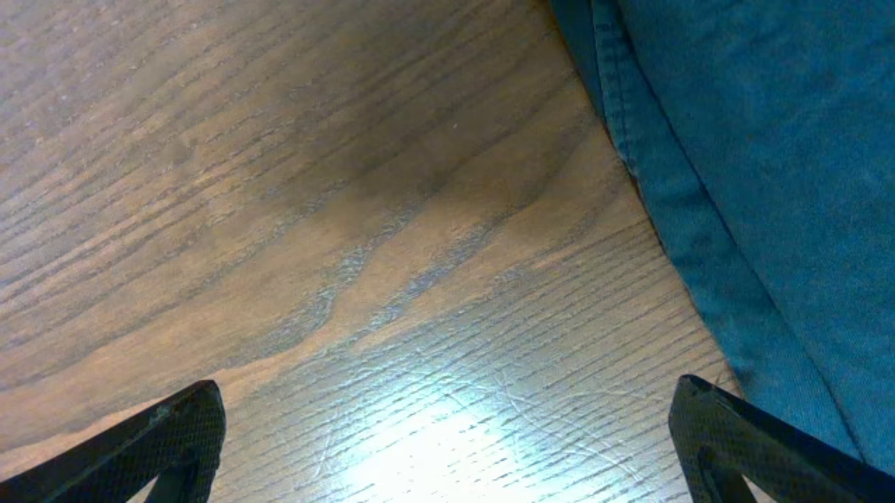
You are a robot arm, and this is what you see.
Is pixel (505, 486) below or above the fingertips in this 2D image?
below
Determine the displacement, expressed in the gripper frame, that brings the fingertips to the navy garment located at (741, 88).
10.2 cm to the right; 5.7 cm up; 9.2 cm forward
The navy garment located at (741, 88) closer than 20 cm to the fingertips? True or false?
true
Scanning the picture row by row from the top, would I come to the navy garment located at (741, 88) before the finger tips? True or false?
true
